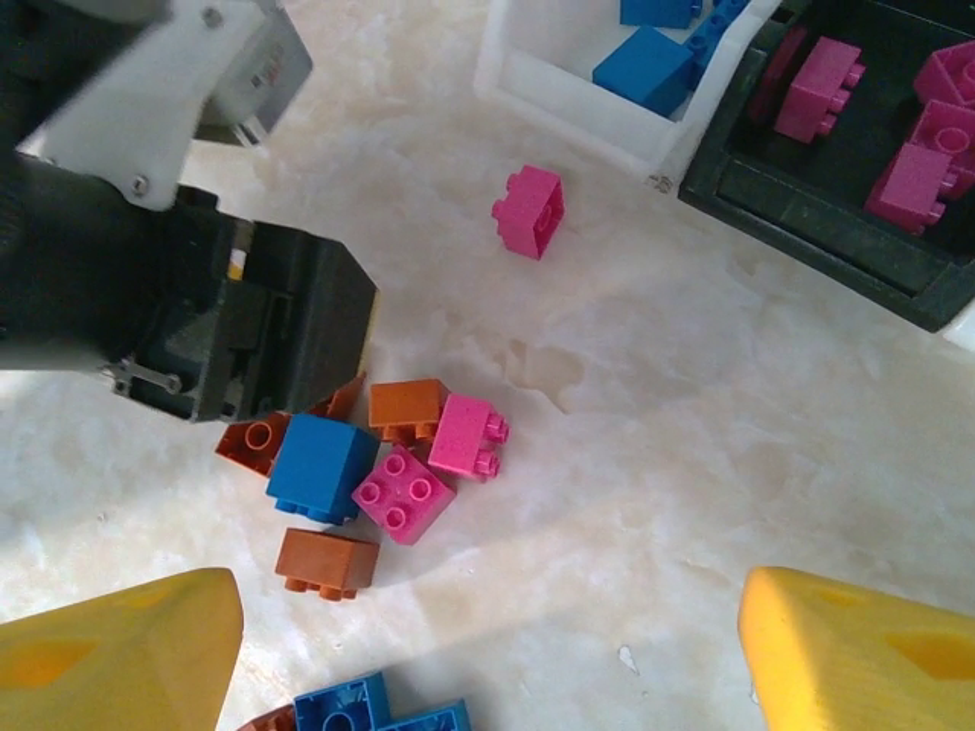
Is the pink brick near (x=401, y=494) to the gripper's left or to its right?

Left

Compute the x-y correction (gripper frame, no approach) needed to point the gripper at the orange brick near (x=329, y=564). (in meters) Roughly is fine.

Left by 0.06 meters, down by 0.10 meters

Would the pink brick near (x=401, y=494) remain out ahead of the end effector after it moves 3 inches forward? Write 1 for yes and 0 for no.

1

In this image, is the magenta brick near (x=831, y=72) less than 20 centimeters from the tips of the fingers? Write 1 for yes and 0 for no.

0

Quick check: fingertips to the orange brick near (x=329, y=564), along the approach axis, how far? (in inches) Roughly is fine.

Approx. 5 inches

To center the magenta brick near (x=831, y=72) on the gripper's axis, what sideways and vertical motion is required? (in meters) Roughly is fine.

Right by 0.16 meters, up by 0.08 meters

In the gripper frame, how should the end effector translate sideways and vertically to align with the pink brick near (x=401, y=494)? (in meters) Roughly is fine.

Left by 0.04 meters, down by 0.09 meters

